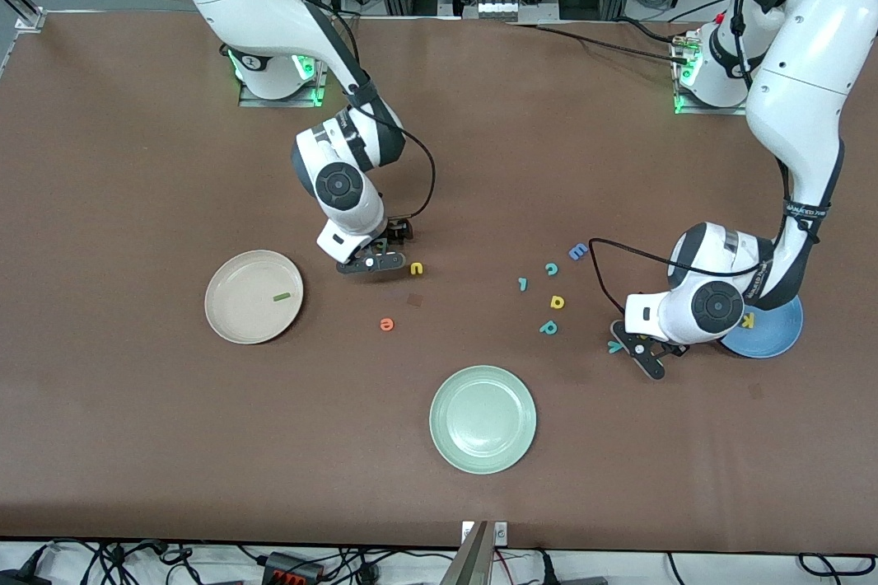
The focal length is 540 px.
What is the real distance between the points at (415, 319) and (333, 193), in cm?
37.9
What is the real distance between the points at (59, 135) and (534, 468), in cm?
129.6
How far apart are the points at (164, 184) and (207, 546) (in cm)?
76.5
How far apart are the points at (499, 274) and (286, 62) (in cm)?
68.1
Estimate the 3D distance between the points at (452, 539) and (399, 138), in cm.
70.3
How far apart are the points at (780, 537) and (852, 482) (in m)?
0.179
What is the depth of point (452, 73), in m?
1.284
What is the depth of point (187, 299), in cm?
111.1
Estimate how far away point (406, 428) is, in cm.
102.6
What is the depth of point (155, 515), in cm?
97.1
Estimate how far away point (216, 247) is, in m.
1.152
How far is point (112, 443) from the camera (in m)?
1.014
